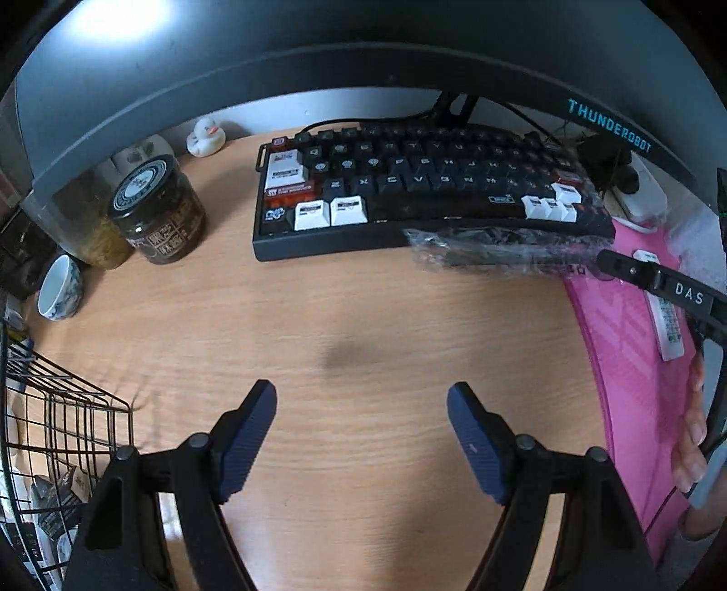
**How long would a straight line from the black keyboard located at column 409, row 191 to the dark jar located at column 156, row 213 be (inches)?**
I get 6.7 inches.

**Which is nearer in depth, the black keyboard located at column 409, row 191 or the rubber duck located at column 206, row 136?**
It looks like the black keyboard is nearer.

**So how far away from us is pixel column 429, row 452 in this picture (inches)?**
About 5.3 inches from the camera.

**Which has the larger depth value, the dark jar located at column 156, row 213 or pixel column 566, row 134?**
Pixel column 566, row 134 is further away.

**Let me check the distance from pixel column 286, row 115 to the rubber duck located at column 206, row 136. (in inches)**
That's roughly 3.5 inches.

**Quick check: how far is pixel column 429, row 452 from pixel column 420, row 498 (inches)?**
About 1.1 inches, straight-line.

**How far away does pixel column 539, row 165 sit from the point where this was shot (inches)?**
The camera is 7.2 inches from pixel column 539, row 165.

